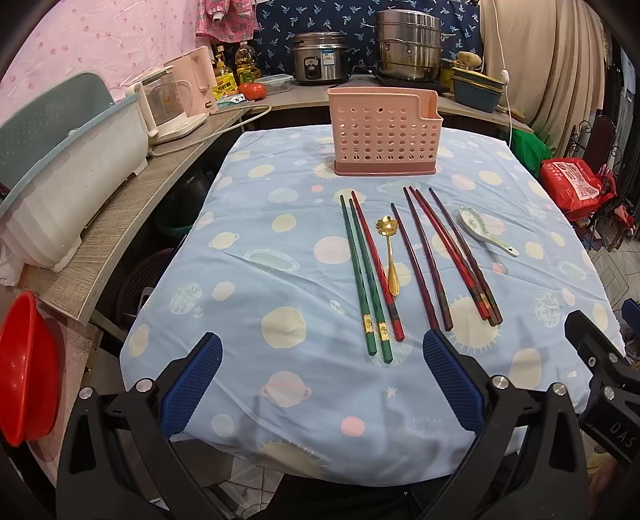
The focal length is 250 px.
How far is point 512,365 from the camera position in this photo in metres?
0.17

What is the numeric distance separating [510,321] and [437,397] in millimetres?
124

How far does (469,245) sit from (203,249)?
14.41 inches

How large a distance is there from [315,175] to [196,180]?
42.3 centimetres

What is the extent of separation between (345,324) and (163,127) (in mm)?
681

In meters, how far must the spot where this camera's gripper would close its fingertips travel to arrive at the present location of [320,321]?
0.11

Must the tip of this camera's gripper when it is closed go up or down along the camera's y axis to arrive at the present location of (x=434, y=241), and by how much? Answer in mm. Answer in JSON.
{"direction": "up", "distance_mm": 58}

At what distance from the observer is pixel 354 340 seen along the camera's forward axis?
0.22 metres

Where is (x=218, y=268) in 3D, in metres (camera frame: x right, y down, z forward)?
(-0.132, 0.011, 0.299)

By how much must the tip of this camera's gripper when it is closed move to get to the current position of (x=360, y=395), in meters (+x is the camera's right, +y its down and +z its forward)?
(0.035, 0.083, 0.057)

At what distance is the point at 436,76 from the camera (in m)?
0.74

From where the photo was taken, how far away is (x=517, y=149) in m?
0.73

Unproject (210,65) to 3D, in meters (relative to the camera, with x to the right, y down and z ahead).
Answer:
(-0.326, -0.575, 0.506)

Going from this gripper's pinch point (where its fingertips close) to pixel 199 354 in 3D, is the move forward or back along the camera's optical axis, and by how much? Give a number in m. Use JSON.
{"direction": "back", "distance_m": 0.045}

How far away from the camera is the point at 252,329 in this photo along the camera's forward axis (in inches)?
9.45

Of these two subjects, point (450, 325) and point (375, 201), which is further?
point (375, 201)

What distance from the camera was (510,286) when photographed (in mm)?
234

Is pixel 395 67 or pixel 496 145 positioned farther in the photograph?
pixel 395 67

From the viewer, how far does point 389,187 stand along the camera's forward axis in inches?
14.73

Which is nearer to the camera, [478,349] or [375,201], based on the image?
[478,349]

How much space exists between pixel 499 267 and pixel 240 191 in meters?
0.43

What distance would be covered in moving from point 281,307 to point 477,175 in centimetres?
43.0

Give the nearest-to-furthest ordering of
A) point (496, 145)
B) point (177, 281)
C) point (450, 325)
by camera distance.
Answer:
point (450, 325) < point (177, 281) < point (496, 145)

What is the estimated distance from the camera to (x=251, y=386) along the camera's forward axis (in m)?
0.20

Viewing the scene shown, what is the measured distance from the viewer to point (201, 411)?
0.18m

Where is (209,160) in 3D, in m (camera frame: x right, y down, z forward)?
(-0.347, -0.310, 0.673)

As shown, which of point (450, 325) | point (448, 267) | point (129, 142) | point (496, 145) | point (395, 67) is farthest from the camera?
point (395, 67)
